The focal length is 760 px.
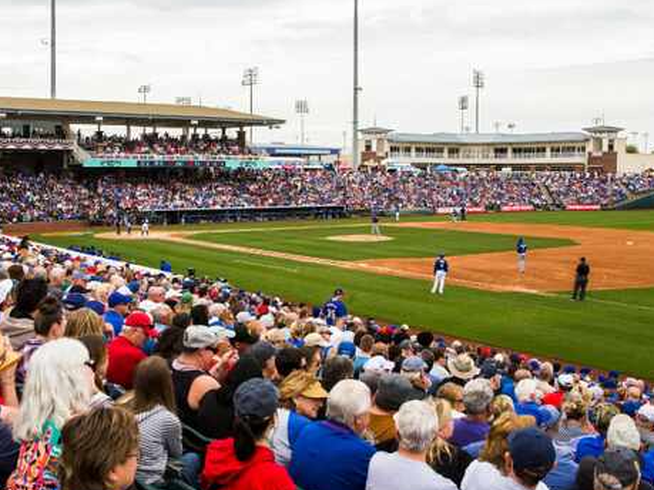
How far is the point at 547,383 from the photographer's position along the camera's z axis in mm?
11051

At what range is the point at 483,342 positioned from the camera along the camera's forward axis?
19679mm

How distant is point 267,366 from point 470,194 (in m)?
70.4

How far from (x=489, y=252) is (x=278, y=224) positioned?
19.8m

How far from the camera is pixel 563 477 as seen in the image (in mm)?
5752

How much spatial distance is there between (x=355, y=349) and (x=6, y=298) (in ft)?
15.1

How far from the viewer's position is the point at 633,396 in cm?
1156

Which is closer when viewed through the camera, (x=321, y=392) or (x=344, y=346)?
(x=321, y=392)

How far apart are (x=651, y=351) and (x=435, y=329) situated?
5.12m

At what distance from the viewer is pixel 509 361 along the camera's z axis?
14088mm

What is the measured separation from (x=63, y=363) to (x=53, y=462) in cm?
50

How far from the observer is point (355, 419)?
4903mm

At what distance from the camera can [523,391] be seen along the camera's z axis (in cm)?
896

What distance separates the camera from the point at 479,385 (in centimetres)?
657

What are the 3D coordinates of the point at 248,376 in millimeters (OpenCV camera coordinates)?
(-603, 1007, 5777)

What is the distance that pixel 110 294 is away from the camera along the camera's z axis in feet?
36.9

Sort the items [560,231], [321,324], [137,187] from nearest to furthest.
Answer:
[321,324], [560,231], [137,187]

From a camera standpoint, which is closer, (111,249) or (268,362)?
(268,362)

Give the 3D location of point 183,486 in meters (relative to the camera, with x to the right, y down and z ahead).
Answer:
(-0.86, 1.44, 4.48)

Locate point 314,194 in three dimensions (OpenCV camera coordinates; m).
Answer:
(-1.19, -4.41, 66.20)

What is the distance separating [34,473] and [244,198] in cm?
5912

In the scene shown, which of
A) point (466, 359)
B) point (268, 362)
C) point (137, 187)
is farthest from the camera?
point (137, 187)
